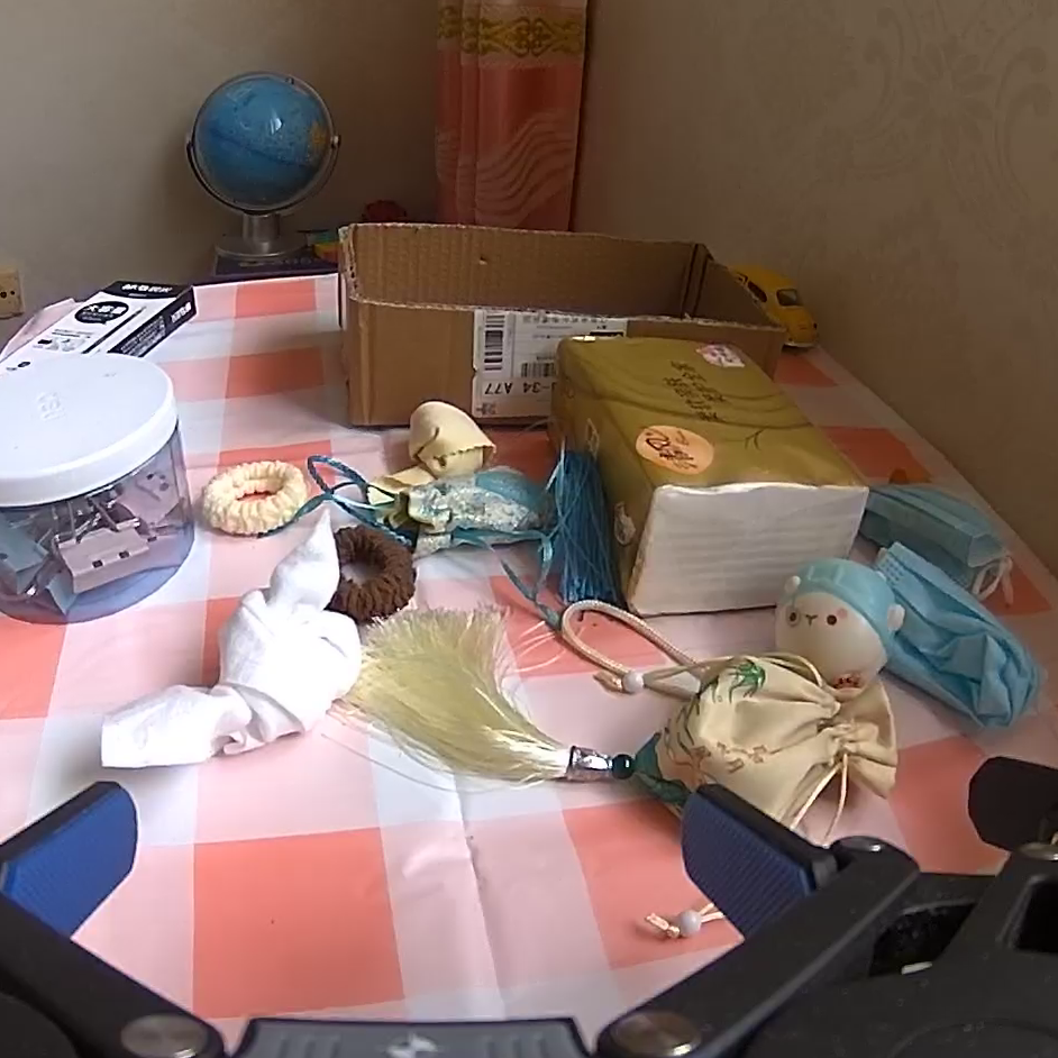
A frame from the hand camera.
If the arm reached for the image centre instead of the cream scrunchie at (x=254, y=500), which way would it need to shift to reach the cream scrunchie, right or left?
left

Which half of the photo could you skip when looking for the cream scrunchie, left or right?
right

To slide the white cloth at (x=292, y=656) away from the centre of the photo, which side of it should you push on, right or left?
right

